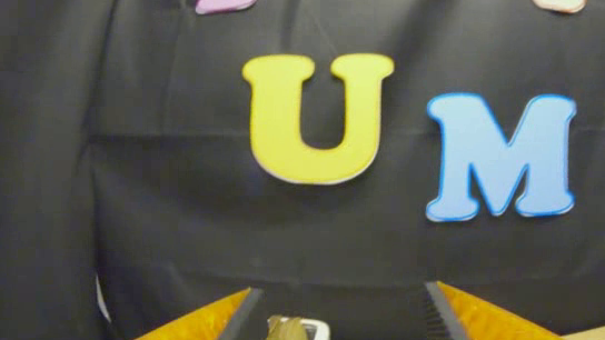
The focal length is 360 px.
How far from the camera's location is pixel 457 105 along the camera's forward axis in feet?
1.995

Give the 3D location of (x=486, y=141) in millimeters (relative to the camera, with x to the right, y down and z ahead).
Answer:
(343, -55, 598)

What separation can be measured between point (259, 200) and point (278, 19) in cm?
43.9

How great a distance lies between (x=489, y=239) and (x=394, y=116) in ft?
1.099

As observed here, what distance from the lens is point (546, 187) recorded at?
0.568 metres

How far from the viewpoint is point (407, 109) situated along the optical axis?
64.0cm

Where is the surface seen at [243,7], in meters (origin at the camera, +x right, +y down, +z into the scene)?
(-0.145, -0.416, 0.724)

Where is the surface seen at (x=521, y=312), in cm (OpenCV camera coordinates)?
(44.7, 36.0, 59.3)

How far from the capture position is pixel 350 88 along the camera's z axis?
2.158ft

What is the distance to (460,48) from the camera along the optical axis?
605 millimetres

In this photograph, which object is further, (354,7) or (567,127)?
(354,7)

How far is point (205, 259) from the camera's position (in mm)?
749

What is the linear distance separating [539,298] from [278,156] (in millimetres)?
650

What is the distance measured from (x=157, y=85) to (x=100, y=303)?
69.0 cm

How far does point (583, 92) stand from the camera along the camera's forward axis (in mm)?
538

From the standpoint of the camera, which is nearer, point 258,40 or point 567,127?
point 567,127

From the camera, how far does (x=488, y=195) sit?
0.603 metres

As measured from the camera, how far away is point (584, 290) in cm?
54.8

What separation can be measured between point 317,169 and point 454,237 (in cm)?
30.6

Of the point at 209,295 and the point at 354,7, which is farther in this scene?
the point at 209,295

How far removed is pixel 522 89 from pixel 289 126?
1.543ft
